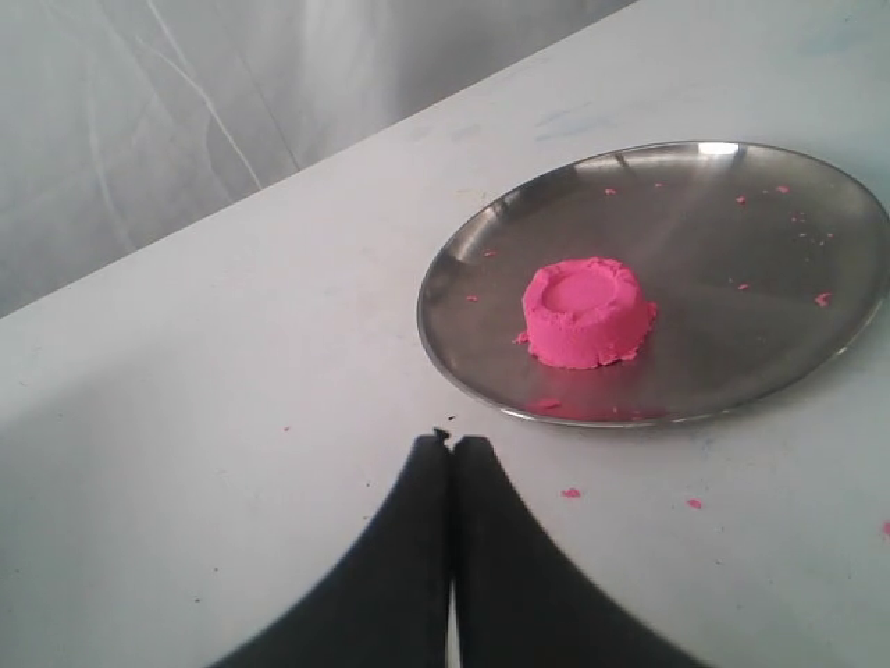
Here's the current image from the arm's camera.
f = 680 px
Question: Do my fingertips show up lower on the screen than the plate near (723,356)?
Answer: Yes.

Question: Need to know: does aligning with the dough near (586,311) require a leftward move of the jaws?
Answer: No.

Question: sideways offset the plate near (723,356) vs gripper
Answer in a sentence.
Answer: To line the gripper up with the plate near (723,356), it needs to move 133 mm right.

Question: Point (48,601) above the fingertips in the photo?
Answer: No.

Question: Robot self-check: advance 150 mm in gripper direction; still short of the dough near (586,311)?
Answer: Yes.

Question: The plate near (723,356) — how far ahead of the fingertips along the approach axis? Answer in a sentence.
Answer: Looking down the gripper's axis, the fingertips are behind the plate near (723,356) by 200 mm.

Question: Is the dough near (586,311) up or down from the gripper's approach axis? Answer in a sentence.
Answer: For pointing at the dough near (586,311), the required vertical shift in the gripper's own frame is down.

